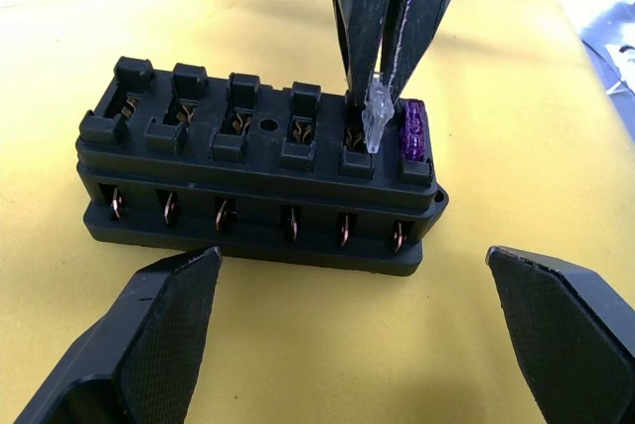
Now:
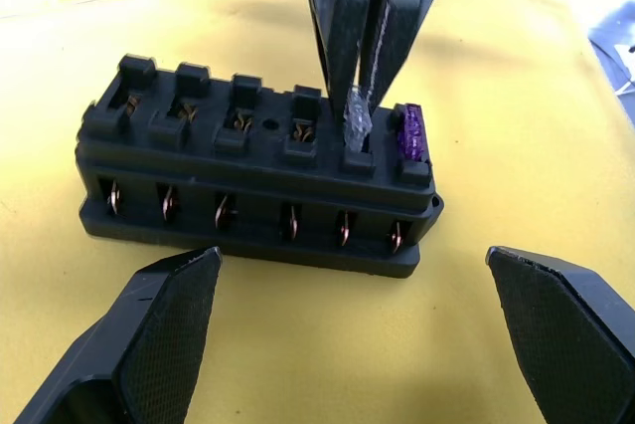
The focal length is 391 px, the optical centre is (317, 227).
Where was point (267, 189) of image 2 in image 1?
[267, 192]
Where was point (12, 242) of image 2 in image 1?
[15, 247]
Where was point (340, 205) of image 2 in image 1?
[340, 207]
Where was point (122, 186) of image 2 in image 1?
[123, 192]
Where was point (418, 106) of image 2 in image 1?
[420, 102]
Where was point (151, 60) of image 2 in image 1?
[147, 61]
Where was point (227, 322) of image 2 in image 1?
[229, 324]
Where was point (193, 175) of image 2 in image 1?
[192, 181]
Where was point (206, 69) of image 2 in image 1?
[202, 68]
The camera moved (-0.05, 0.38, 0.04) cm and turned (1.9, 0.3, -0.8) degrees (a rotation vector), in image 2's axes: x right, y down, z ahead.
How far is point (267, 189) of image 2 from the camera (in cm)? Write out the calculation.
Match in image 1: (267, 192)
Lens distortion: small
With the camera's turn undone = (267, 192) rotated by (-1.9, -0.3, 0.8) degrees = (265, 204)
Disparity in y = 204 - 189 = 15 px
Pixels from centre = 204 - 227 = -23 px
Depth = (focal length · move down - pixels from centre · move ahead) / disparity = (391 · 0.38 - (-23) · 0.04) / 15 = (148.58 - (-0.92)) / 15 = 149.5 / 15 = 10.0 cm
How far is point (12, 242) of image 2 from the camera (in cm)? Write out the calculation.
Match in image 1: (15, 247)
Lens distortion: small
With the camera's turn undone = (15, 247) rotated by (-1.9, -0.3, 0.8) degrees = (11, 256)
Disparity in y = 256 - 242 = 14 px
Pixels from centre = 256 - 227 = 29 px
Depth = (focal length · move down - pixels from centre · move ahead) / disparity = (391 · 0.38 - 29 · 0.04) / 14 = (148.58 - 1.16) / 14 = 147.42 / 14 = 10.5 cm
